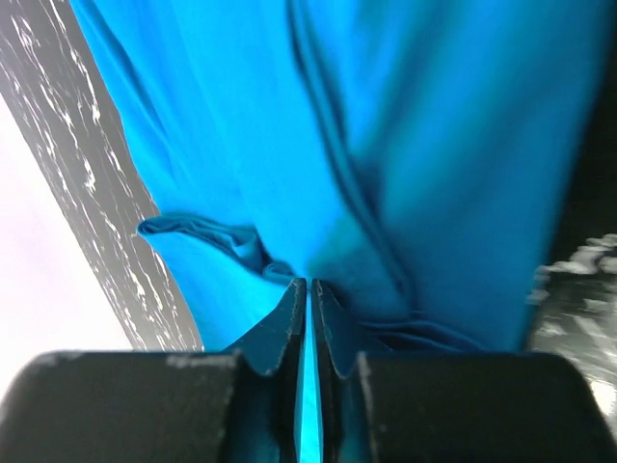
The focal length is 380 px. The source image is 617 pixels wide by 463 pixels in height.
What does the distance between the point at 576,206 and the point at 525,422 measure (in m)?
0.083

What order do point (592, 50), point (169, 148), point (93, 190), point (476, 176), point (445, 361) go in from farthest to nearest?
1. point (93, 190)
2. point (169, 148)
3. point (476, 176)
4. point (592, 50)
5. point (445, 361)

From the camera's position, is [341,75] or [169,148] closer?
[341,75]

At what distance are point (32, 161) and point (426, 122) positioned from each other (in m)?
0.649

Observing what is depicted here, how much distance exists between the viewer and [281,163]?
0.138 meters

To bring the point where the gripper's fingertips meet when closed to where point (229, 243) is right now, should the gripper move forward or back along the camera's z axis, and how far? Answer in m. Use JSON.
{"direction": "forward", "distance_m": 0.049}

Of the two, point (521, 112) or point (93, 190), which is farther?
point (93, 190)

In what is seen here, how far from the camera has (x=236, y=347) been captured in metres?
0.081

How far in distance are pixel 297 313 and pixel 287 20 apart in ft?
0.284

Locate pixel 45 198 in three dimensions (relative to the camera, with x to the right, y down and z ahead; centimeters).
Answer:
(-42.9, -6.0, 60.0)

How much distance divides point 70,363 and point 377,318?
0.117 meters

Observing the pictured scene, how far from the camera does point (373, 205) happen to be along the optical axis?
122mm

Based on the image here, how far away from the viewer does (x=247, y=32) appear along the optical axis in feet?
0.402

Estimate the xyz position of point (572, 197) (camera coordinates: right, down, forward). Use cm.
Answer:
(6.5, -1.0, 9.3)

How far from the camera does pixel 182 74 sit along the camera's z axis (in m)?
0.166

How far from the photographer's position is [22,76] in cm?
38.5

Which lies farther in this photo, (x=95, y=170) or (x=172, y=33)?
(x=95, y=170)

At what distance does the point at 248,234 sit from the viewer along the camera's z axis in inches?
7.45

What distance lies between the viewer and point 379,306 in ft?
0.445

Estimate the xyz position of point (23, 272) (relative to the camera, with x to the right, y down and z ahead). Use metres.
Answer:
(-0.475, 0.061, 0.613)

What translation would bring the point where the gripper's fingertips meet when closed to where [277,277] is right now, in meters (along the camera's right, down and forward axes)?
(-0.014, 0.000, 0.025)

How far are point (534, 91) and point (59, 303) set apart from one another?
30.97 inches

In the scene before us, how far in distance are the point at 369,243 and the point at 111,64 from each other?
174mm

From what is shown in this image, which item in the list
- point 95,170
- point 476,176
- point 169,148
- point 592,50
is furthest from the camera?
point 95,170

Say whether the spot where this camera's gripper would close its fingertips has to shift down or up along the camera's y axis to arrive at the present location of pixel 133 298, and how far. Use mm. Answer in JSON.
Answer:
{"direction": "down", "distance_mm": 68}

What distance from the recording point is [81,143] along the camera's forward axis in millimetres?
352

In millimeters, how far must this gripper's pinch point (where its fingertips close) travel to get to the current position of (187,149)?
97
